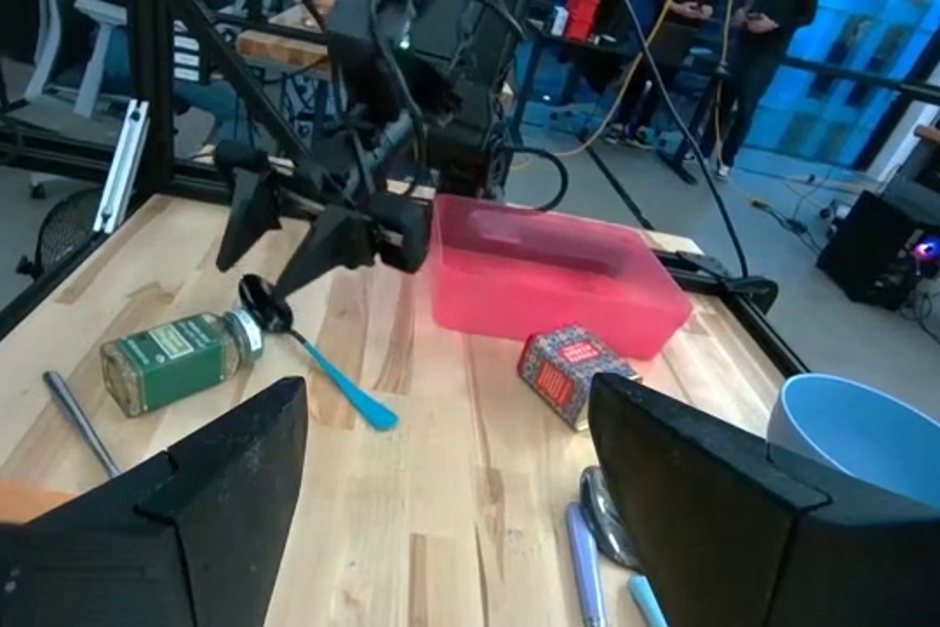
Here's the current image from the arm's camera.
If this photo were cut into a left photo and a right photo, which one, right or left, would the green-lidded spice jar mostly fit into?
left
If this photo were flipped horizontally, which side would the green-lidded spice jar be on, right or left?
right
